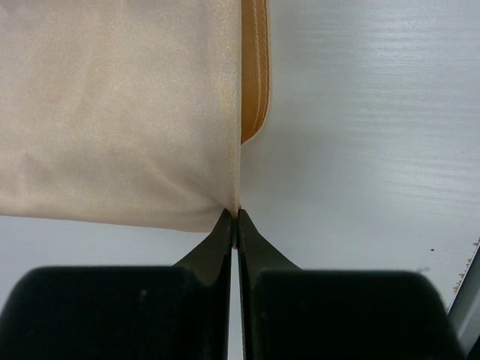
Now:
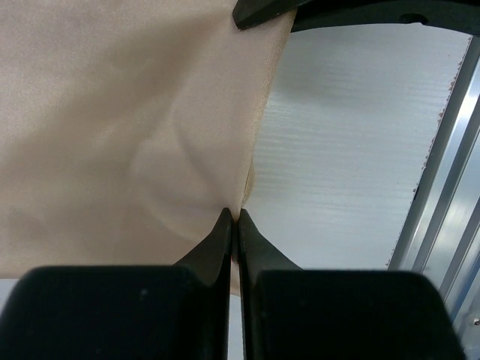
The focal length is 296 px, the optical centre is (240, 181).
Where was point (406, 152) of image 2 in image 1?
out of view
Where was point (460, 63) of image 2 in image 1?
out of view
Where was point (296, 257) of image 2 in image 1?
[337, 222]
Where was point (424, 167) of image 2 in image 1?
out of view
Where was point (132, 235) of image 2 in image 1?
[152, 184]
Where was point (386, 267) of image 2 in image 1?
[475, 248]
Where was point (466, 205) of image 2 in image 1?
out of view
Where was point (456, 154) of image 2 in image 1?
out of view
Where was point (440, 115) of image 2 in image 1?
out of view
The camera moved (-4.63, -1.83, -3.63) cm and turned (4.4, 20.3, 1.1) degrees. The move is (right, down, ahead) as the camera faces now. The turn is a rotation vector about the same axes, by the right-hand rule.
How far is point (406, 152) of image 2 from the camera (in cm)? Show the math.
Same point in image 1: out of view, so can't triangulate
Depth ~ 19.2 cm
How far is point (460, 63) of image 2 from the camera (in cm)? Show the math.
Same point in image 1: out of view, so can't triangulate
Depth ~ 17.5 cm
